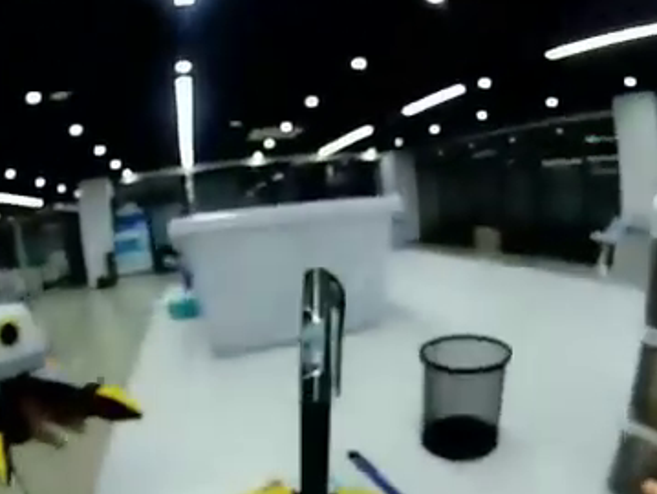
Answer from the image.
> Judging by depth only, is the point at (335,193) nearer to the viewer than the point at (423,460)?
no
> Which of these two is further from the camera: the point at (354,211), the point at (268,182)?
the point at (268,182)
> What's the z-distance of the point at (650,377) from the camera in feet?
~0.6 ft
> Could you estimate how far the point at (2,271) is from the camera in feet?
~14.8 ft
> The point at (335,193) to the point at (268,182), how far in feet?
~3.7 ft
> What distance is the point at (641,255) from the camera at in feet?
~5.4 ft
> Measure the point at (641,255) to the point at (650,377), straight line. [feet]
~6.9 ft
